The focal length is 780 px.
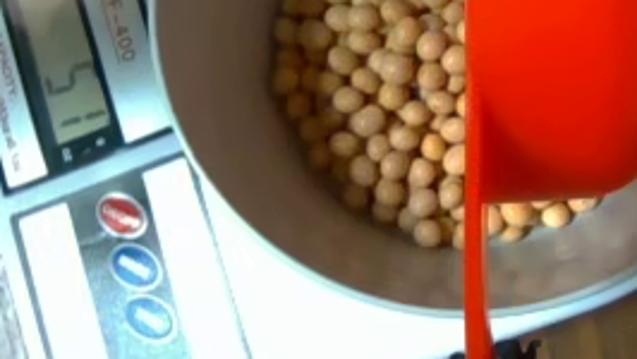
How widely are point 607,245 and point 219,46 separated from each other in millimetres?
90

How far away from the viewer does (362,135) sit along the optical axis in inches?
6.97

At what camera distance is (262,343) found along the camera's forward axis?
208 mm

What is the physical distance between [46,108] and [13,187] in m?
0.024

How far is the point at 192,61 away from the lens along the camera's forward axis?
15.9cm

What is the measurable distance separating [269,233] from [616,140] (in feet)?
0.219

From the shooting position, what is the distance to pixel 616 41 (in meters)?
0.103

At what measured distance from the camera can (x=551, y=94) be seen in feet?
0.345

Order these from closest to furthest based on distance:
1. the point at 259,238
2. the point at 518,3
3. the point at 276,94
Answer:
1. the point at 518,3
2. the point at 259,238
3. the point at 276,94

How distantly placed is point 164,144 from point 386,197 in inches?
2.84

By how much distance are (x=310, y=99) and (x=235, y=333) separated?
2.63 inches

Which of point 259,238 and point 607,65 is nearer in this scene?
point 607,65

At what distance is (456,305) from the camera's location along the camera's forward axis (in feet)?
0.456

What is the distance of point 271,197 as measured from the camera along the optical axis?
161mm

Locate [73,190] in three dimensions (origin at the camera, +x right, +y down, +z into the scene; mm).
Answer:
(-65, 3, 228)

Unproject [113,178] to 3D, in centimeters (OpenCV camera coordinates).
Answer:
(-5.4, -0.1, 22.4)

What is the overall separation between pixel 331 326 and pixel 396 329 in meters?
0.017

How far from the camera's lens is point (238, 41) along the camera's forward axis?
6.89 inches

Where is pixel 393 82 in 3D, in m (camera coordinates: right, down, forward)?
(0.017, -0.022, 0.174)

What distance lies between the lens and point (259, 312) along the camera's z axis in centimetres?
20.8

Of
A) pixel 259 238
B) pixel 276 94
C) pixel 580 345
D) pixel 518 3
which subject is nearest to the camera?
pixel 518 3

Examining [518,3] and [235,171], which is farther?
[235,171]

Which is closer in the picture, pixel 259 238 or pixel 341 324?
pixel 259 238
